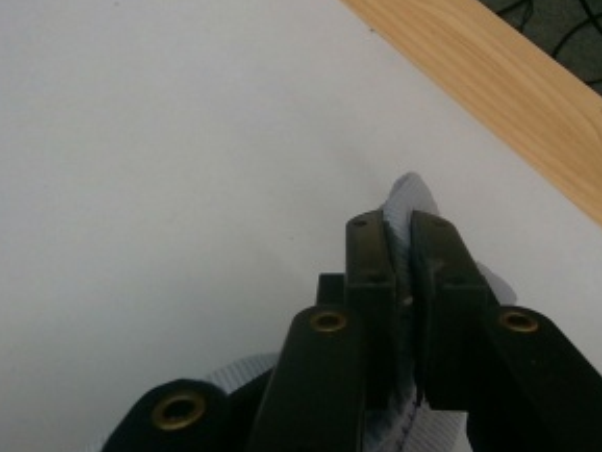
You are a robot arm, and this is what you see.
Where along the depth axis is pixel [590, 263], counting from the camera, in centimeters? 19.4 cm
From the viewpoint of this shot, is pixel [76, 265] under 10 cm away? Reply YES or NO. NO
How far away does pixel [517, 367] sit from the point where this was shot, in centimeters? 5.8 cm
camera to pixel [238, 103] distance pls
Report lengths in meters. 0.230 m
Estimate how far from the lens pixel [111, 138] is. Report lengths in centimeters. 22.0 cm
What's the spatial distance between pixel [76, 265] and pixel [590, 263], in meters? 0.223 m
